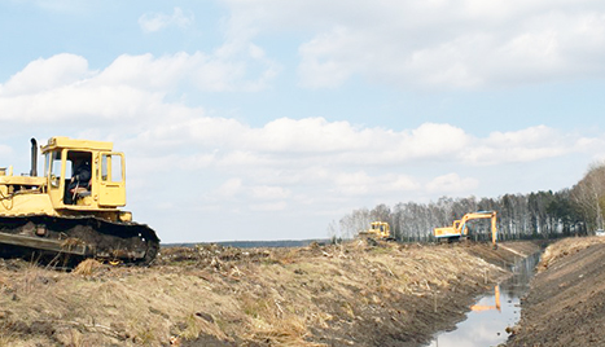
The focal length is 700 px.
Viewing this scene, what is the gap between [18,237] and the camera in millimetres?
16327

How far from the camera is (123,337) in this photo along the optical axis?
10.5 m

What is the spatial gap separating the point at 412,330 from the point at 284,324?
21.9 feet

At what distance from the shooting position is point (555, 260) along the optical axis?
46.9 meters

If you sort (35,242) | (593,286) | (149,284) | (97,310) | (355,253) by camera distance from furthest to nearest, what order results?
(355,253) > (593,286) > (35,242) > (149,284) > (97,310)

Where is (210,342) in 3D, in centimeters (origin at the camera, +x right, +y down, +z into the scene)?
(-160, 294, 1202)

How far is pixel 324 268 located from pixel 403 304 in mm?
2822

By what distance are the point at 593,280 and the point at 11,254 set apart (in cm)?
1825

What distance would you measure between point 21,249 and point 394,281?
1443cm

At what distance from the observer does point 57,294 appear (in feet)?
37.5

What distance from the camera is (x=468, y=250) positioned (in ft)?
188

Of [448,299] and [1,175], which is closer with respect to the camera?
[1,175]

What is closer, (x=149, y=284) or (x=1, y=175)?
(x=149, y=284)

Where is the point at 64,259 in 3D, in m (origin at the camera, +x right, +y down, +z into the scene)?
(-6.06, 2.19, 17.51)

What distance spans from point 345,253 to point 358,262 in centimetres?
519

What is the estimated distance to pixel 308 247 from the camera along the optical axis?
38.0 metres

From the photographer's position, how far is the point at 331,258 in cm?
2698

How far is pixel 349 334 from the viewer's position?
16.9m

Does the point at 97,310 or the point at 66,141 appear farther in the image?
the point at 66,141

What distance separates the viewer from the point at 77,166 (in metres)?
18.0

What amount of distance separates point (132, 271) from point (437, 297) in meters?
14.9

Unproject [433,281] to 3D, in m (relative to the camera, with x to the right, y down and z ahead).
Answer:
(5.68, 4.72, 30.66)

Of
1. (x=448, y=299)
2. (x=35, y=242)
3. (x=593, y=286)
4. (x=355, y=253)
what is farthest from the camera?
(x=355, y=253)
